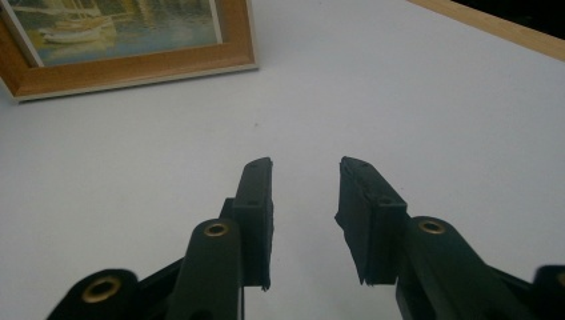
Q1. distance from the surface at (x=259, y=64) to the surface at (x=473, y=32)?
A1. roughly 260 millimetres

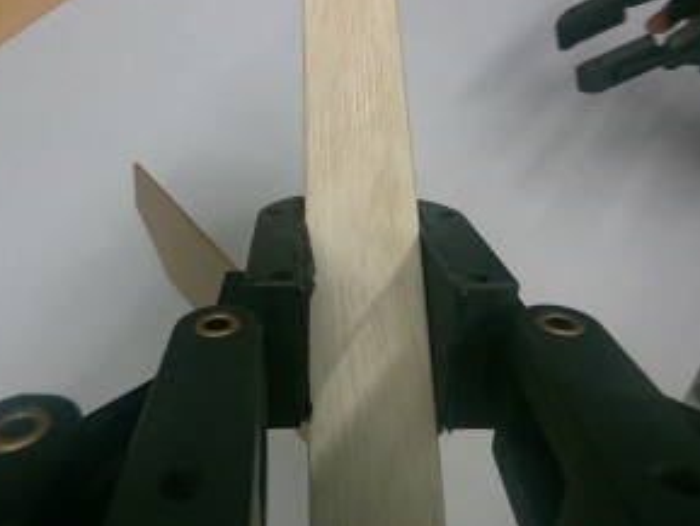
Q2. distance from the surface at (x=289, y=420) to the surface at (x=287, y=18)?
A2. roughly 382 millimetres

